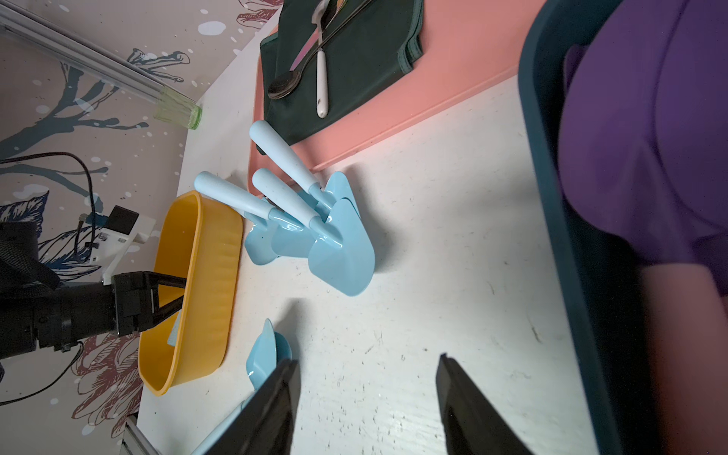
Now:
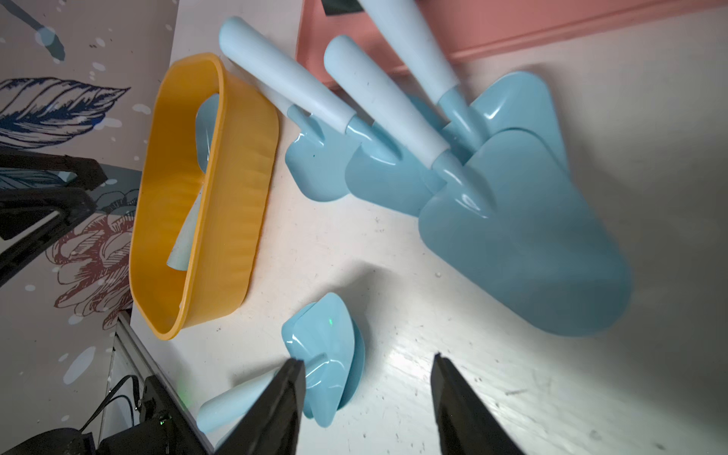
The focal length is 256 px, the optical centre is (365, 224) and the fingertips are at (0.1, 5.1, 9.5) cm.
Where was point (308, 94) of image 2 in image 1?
[244, 202]
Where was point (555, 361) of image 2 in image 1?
[381, 320]
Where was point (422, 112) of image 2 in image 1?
[305, 200]
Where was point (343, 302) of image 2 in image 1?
[271, 325]
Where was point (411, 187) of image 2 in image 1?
[308, 240]
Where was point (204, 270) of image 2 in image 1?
[189, 330]
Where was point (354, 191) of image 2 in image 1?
[277, 252]
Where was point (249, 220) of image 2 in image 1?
[224, 291]
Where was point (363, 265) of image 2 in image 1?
[292, 300]
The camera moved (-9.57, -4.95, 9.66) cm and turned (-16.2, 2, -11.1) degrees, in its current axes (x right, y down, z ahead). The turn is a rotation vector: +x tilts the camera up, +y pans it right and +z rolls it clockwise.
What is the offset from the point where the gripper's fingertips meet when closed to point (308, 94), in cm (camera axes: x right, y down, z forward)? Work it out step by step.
Same point in image 1: (244, 202)
Lens distortion: small
Without the rotation = (244, 202) rotated by (16.2, -2, 11.1) degrees = (237, 97)
Parallax in x = 237 - 308 = -71 px
Pixels from centre = 237 - 365 = -128 px
Depth = (focal length * move right - pixels from centre * move ahead) / parallax = (256 * (-9.57) - (-128) * 9.66) / (-71) = (-2449.92 - (-1236.48)) / (-71) = -1213.44 / (-71) = 17.1 cm
Right of the camera ~ -3.8 cm
Down from the camera ~ -8.1 cm
From the fingertips = (right, down, depth) - fingertips = (-3.8, -8.1, 17.1) - (0.1, 5.1, 9.5) = (-3.9, -13.2, 7.6) cm
Is that point where the fingertips would close? no
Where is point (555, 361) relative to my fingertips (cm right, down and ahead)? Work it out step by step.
Same point in image 1: (381, 320)
Lens distortion: small
Without the rotation = (381, 320) rotated by (16.2, -2, 11.1) degrees = (360, 244)
Parallax in x = 360 - 555 = -195 px
Pixels from centre = 360 - 365 = -5 px
Depth = (focal length * move right - pixels from centre * move ahead) / parallax = (256 * (-9.57) - (-5) * 9.66) / (-195) = (-2449.92 - (-48.3)) / (-195) = -2401.62 / (-195) = 12.3 cm
Right of the camera ~ 9.2 cm
Down from the camera ~ 6.2 cm
From the fingertips = (right, down, depth) - fingertips = (9.2, 6.2, 12.3) - (0.1, 5.1, 9.5) = (9.1, 1.1, 2.8) cm
Is that point where the fingertips would close? no
